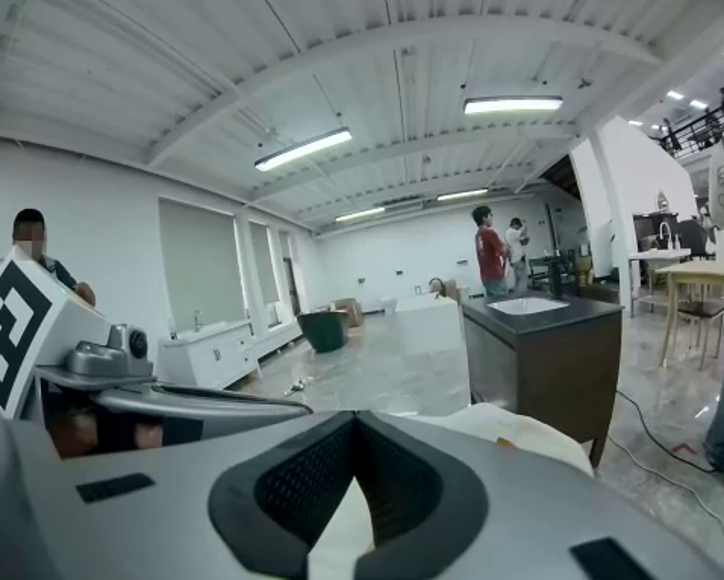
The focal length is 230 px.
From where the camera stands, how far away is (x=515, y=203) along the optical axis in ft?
14.77

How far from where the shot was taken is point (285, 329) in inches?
174.62

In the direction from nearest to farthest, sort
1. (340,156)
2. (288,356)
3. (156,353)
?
(156,353) < (340,156) < (288,356)

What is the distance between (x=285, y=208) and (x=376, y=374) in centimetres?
404.8

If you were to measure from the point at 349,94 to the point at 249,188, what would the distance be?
2406 mm

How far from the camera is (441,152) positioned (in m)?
3.45

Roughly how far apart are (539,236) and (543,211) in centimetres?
62.2

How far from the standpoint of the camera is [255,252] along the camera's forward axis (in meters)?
4.11

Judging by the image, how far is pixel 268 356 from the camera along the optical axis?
379.8 cm

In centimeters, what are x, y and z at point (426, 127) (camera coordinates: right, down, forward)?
(88.0, -222.4, 272.3)

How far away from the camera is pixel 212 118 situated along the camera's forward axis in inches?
61.36

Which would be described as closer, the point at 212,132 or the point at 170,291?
the point at 212,132

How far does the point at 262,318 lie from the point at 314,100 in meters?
3.35

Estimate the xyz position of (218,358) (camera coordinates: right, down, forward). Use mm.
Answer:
(-1553, 730, 2176)

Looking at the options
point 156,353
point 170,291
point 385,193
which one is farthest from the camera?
point 385,193

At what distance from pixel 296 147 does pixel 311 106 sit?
468 millimetres

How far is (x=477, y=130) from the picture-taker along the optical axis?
2783 mm

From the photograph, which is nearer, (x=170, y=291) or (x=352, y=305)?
(x=170, y=291)

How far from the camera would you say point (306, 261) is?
16.820ft

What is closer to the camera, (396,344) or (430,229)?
(396,344)

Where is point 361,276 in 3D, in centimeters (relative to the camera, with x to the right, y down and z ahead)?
(-1.8, -32.0, 530.7)

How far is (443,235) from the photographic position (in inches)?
194.54

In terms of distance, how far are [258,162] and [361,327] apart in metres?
3.74
